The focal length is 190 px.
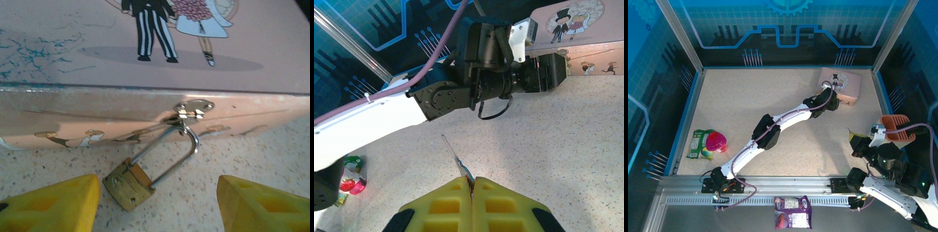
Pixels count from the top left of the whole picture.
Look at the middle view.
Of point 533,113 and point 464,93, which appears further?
point 533,113

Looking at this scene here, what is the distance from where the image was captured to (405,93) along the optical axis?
253 mm

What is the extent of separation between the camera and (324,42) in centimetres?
81.9

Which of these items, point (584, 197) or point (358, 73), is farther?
point (358, 73)

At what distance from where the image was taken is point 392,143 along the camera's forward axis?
2.147ft

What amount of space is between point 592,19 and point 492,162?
0.366 metres

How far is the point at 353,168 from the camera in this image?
2.106 feet

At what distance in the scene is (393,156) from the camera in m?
0.609

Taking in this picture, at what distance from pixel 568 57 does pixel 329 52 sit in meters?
0.950

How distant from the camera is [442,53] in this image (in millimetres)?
858

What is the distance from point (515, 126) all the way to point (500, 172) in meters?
0.112

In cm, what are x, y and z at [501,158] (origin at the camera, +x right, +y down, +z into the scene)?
(6.8, 8.9, 41.1)

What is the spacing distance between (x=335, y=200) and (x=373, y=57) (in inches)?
33.86

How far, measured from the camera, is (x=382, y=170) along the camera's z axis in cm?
59.5

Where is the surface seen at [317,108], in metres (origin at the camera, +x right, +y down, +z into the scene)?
(-0.623, -0.039, 0.766)

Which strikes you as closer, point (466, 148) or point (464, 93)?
point (464, 93)

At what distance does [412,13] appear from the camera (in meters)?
0.728

